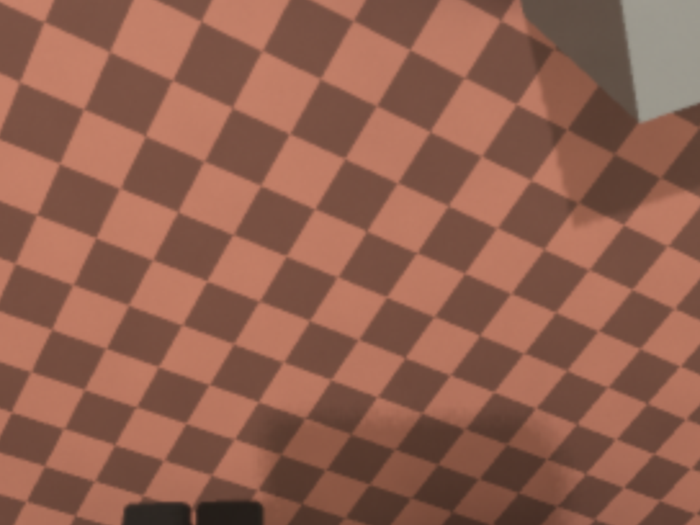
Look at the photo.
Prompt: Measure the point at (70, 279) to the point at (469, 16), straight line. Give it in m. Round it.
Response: 0.09 m

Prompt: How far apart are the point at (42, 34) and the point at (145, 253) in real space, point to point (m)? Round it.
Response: My estimate is 0.05 m.

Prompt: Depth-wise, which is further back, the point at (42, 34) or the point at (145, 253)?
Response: The point at (145, 253), I'd say.

